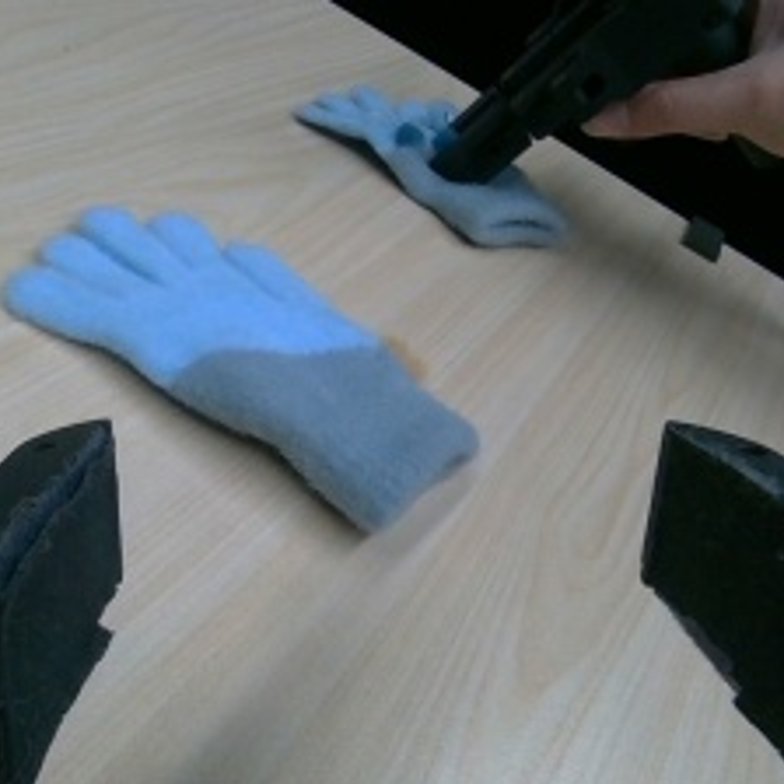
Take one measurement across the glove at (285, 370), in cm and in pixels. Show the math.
Real size ≈ 13.2 cm
Endpoints: (64, 235), (449, 471)
Apparent size = √((449 - 64)² + (471 - 235)²) = 452 px
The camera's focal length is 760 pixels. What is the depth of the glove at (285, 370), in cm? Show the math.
Distance from the camera = focal length × real size / apparent size = 760 × 13.2 / 452 = 22.2 cm
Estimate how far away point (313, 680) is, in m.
0.162
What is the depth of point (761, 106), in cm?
27.8
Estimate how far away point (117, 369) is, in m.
0.204
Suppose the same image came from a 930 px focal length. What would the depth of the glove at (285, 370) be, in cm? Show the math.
Distance from the camera = focal length × real size / apparent size = 930 × 13.2 / 452 = 27.2 cm
